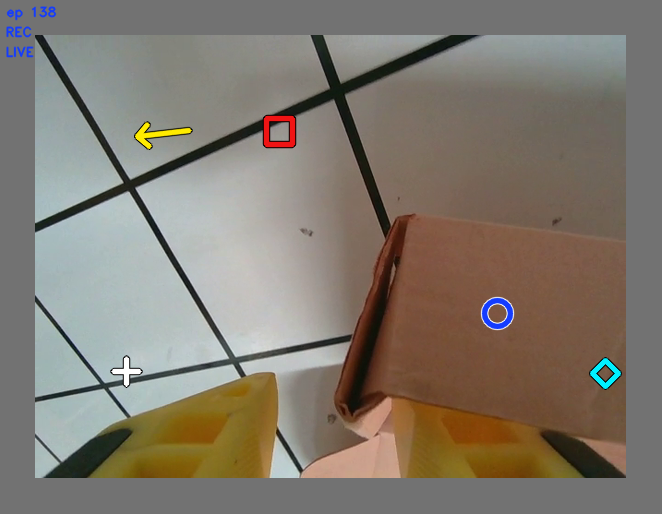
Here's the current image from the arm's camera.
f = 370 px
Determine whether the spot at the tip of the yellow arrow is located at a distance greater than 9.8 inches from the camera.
Nope
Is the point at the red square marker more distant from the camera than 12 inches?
Nope
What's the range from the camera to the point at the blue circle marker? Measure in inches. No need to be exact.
3 inches
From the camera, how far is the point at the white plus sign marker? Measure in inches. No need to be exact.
9 inches
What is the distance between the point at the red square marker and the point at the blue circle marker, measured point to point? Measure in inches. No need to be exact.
4 inches
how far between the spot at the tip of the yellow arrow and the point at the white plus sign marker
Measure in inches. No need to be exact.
6 inches
